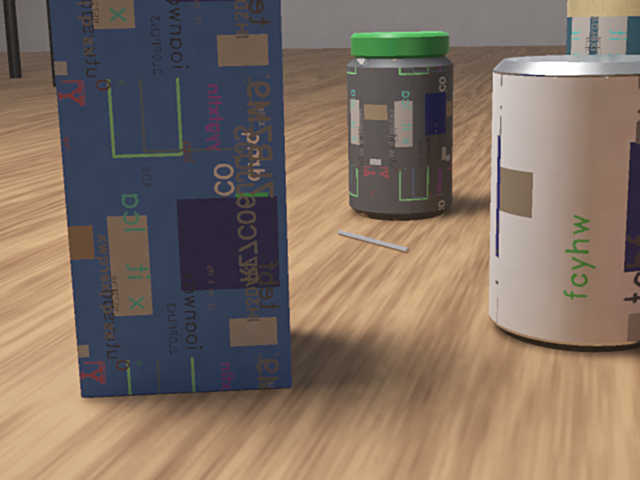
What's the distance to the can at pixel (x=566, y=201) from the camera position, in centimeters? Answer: About 36.4 cm.
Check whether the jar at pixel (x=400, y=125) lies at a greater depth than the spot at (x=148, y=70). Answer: Yes
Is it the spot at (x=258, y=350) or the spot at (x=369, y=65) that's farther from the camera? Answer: Farther: the spot at (x=369, y=65)
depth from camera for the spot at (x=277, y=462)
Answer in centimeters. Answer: It's 29.1 cm away.
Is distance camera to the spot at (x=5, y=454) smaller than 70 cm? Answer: Yes
